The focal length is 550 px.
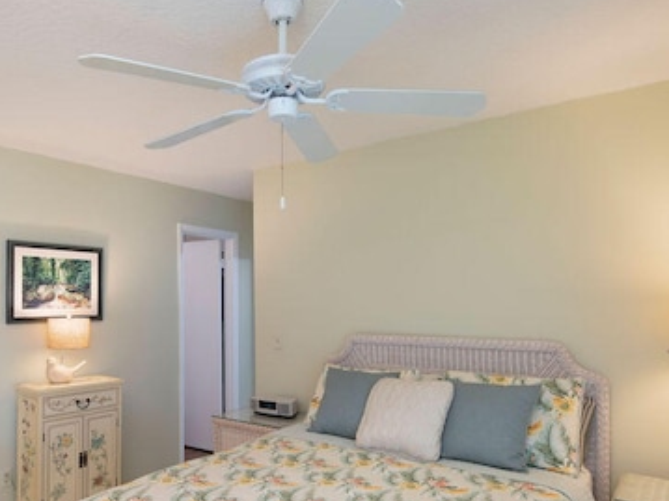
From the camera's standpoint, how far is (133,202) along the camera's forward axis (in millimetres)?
4145

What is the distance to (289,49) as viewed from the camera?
7.28 ft

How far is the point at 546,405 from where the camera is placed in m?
2.65

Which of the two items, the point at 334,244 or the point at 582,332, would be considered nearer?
the point at 582,332

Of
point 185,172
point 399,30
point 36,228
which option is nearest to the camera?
point 399,30

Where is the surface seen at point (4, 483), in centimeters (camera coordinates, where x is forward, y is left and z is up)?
(314, 210, -148)

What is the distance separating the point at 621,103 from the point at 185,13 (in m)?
2.14

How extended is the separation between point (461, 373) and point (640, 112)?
4.98ft

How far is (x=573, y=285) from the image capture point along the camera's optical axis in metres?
2.96

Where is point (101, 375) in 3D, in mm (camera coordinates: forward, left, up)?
(3778, 1719, -920)

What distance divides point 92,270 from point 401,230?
2.19 metres

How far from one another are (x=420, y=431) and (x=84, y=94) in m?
2.25

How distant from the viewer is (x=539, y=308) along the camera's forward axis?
304 centimetres

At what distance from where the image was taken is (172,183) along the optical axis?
14.6ft

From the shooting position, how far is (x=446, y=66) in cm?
249

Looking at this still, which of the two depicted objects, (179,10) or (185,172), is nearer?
(179,10)

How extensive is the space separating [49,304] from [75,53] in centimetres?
198

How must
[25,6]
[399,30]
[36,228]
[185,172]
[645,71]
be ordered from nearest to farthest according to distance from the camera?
[25,6], [399,30], [645,71], [36,228], [185,172]

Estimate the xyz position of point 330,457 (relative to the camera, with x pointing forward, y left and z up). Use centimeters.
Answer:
(248, 3, -97)

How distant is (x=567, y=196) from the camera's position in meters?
3.03

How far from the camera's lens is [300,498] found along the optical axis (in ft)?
6.43

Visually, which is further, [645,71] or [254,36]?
[645,71]

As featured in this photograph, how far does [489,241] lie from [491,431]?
112 centimetres
